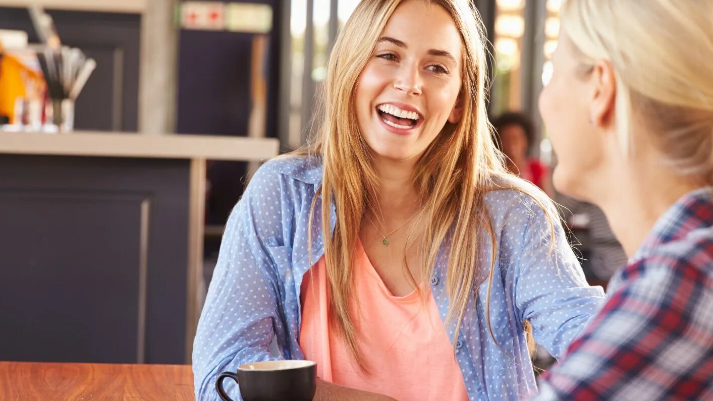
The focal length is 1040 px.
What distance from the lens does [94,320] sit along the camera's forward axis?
2891 mm

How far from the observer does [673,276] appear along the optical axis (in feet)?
2.40

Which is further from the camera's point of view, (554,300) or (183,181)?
(183,181)

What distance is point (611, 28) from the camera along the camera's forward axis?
2.94 feet

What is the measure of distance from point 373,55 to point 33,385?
729 millimetres

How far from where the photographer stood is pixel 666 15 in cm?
86

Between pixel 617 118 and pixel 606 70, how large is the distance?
44 mm

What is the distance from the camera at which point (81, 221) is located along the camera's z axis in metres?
2.90

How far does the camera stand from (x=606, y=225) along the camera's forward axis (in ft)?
14.4

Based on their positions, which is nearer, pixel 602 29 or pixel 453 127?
pixel 602 29

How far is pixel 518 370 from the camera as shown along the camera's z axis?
1613 mm

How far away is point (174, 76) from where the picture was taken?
7890mm

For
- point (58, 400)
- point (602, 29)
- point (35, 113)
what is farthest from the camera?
point (35, 113)

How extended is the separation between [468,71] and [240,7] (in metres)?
6.77

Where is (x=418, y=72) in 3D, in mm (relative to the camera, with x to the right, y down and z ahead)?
(99, -205, 1674)

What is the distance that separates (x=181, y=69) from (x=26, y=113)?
4.74 metres

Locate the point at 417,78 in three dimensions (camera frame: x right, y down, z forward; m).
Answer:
(0.10, -0.20, 1.67)

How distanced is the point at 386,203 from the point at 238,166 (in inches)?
267

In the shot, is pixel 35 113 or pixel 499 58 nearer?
pixel 35 113

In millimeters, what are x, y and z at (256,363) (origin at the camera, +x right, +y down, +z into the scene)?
(-111, 182, 1156)

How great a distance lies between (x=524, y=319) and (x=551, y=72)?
0.62 meters

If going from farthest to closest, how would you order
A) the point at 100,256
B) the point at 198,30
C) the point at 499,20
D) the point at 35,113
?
the point at 198,30 → the point at 499,20 → the point at 35,113 → the point at 100,256

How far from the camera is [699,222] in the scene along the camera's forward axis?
83 cm
